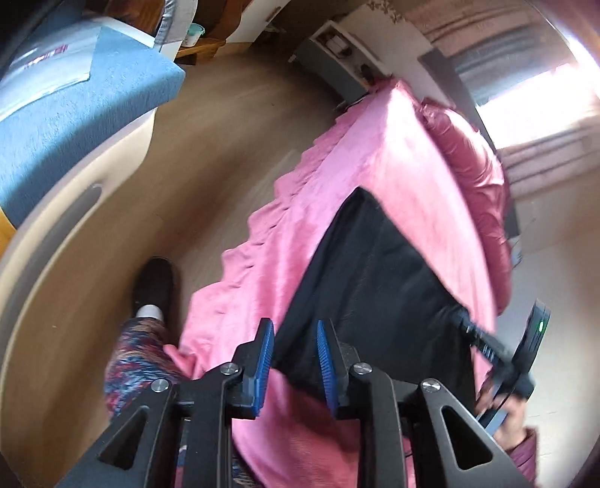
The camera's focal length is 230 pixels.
The camera's distance to pixel column 328, row 203 is greater than its distance to pixel column 326, row 418 by 17.7 cm.
Pixel column 464, row 330 sits deeper in the scene than pixel column 283, row 381, by 10.7 cm.
The straight-line distance between pixel column 326, row 418 and pixel column 372, row 175 is 31.4 cm.
